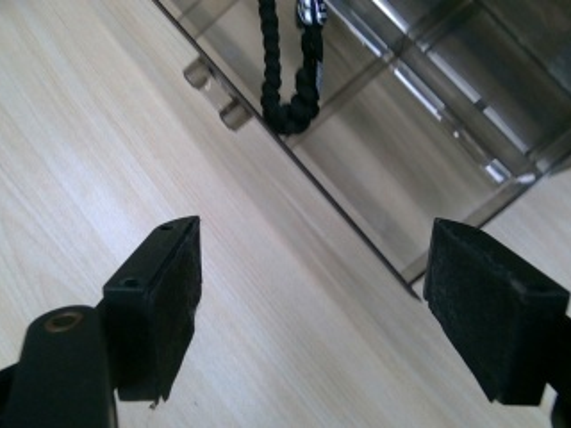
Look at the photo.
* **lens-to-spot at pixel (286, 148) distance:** 20.3 cm
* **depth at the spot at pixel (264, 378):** 19.2 cm
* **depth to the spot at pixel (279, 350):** 19.3 cm
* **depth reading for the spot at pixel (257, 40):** 21.1 cm
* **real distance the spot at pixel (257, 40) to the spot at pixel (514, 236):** 16.8 cm
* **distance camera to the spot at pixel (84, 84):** 21.4 cm
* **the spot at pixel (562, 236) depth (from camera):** 19.3 cm
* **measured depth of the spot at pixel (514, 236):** 19.4 cm
